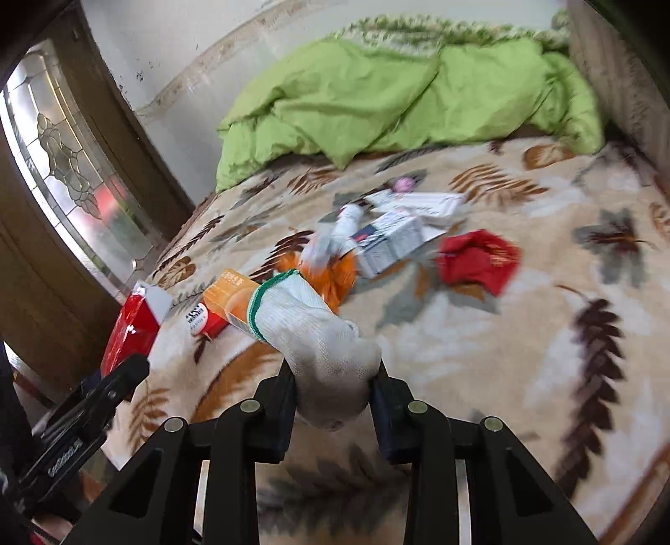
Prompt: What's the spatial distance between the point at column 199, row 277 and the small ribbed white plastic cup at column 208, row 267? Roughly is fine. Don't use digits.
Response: Not visible.

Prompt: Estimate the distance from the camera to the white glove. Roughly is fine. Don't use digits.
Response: Eleven centimetres.

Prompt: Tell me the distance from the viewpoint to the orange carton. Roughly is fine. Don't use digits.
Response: Twenty-six centimetres.

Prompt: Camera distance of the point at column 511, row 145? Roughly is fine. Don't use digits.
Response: Thirty-six centimetres.

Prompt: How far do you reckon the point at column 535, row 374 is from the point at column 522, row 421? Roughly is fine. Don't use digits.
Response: Four centimetres.

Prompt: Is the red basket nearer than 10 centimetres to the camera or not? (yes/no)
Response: Not in this picture.

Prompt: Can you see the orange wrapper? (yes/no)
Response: Yes.

